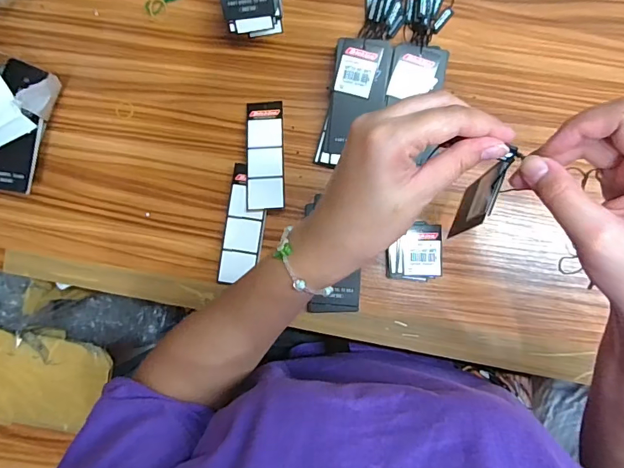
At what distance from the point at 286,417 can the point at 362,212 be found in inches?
5.33

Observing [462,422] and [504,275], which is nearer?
[462,422]

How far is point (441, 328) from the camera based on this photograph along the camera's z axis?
421 mm

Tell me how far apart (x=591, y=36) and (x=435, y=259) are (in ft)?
0.903

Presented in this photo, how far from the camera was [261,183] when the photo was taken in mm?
419

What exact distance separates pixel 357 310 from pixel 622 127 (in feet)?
0.901

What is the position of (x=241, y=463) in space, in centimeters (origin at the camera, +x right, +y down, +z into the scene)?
(-3.8, 12.5, 23.2)

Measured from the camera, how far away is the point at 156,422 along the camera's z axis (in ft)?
0.971

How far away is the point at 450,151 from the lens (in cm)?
23.1

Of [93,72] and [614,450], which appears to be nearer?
[614,450]

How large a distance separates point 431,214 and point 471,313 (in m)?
0.106

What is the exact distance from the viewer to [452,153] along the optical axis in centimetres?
23.1

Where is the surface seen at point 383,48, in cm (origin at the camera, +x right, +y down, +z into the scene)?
(6.7, -17.6, 40.4)

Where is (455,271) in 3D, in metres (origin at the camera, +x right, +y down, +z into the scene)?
(0.143, 0.038, 0.425)

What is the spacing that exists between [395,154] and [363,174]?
20mm

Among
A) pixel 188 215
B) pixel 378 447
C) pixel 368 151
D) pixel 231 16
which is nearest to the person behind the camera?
pixel 368 151

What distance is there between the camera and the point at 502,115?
1.410 ft

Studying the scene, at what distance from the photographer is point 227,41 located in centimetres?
45.7

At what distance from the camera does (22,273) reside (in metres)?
0.460

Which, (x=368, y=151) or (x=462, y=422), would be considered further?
(x=462, y=422)

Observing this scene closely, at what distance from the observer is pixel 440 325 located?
421mm

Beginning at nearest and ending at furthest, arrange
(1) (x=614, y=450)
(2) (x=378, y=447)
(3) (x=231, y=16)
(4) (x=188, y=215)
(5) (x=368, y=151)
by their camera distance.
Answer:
(5) (x=368, y=151)
(2) (x=378, y=447)
(1) (x=614, y=450)
(3) (x=231, y=16)
(4) (x=188, y=215)

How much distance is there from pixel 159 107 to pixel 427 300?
34.7cm
